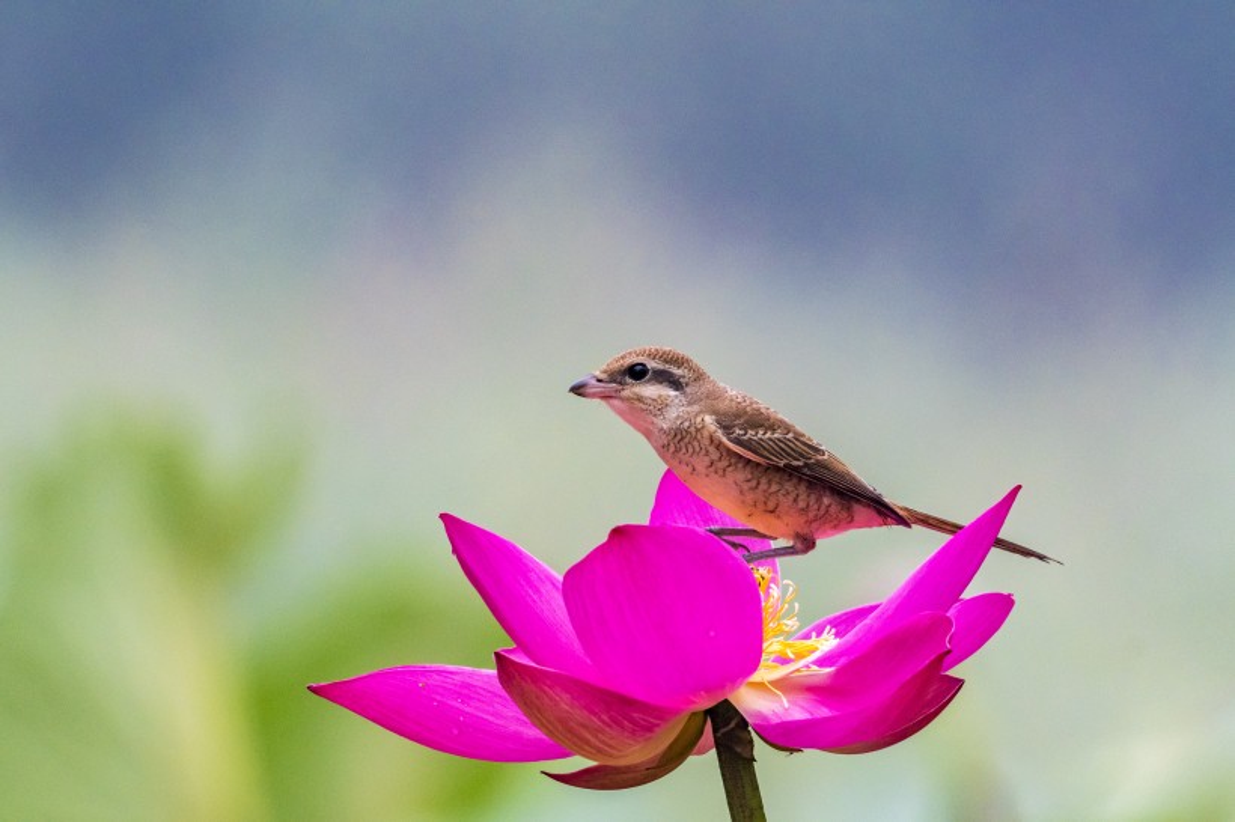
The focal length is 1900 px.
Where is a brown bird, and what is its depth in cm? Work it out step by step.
Pixel: (747, 456)
Endpoints: (589, 375), (1055, 560)
Apparent size = √((1055 - 589)² + (560 - 375)²) = 501 px
Actual size ≈ 19.6 cm
Depth = focal length · actual size / apparent size = 1900 · 19.6 / 501 = 74.3 cm
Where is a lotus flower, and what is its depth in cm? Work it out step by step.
Pixel: (684, 654)
Endpoints: (317, 690), (1003, 618)
Apparent size = √((1003 - 317)² + (690 - 618)²) = 690 px
Actual size ≈ 21.5 cm
Depth = focal length · actual size / apparent size = 1900 · 21.5 / 690 = 59.2 cm
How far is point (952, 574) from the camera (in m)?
0.616
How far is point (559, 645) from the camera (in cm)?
59.8
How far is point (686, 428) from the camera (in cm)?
73.9
